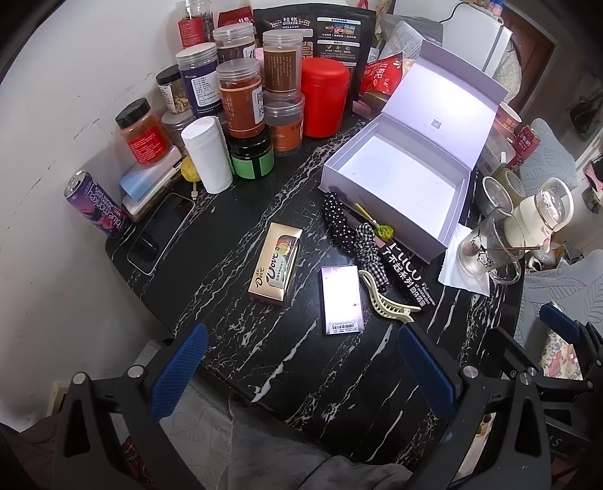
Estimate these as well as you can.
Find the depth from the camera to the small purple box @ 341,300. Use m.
0.293 metres
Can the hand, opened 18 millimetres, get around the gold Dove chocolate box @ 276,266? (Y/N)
N
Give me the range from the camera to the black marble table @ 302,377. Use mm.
268 millimetres
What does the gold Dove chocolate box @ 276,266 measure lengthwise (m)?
0.100 metres
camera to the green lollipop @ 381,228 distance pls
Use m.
0.326 metres
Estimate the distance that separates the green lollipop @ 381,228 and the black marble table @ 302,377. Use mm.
236 millimetres
